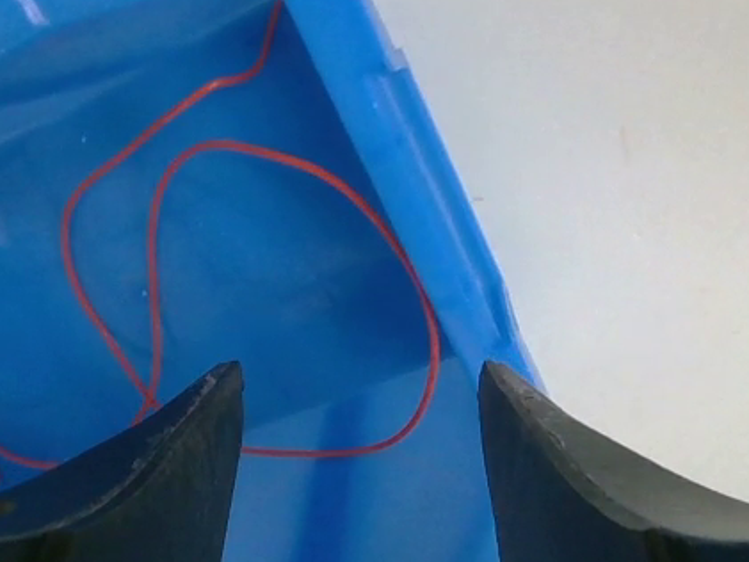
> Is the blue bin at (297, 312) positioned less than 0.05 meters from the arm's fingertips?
no
